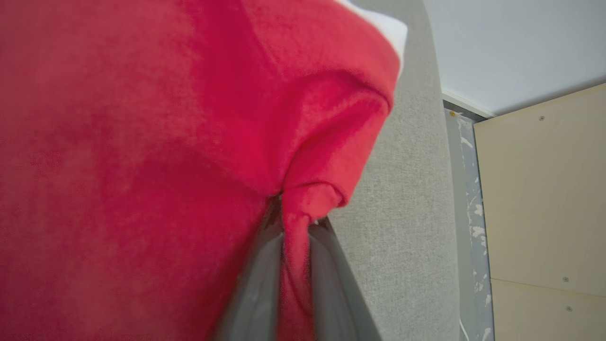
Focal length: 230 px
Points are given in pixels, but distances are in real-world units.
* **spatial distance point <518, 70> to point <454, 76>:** 152 mm
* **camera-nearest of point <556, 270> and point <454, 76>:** point <556, 270>
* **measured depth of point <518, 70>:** 558 mm
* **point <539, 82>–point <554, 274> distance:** 495 mm
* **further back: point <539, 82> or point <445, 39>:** point <539, 82>
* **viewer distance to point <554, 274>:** 468 mm
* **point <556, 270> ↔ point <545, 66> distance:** 487 mm
